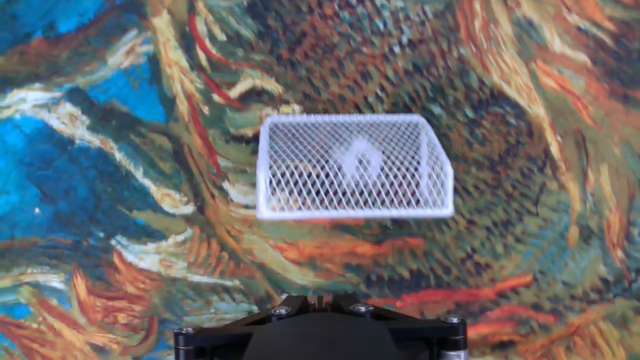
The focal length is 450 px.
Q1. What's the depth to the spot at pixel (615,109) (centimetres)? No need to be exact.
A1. 32

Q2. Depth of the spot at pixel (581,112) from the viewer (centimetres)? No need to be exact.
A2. 32

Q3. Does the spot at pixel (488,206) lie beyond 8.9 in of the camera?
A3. yes

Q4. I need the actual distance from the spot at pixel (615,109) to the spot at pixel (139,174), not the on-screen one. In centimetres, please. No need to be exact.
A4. 33

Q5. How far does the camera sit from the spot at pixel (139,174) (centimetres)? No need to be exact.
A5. 30

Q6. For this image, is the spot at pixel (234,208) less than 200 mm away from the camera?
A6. no

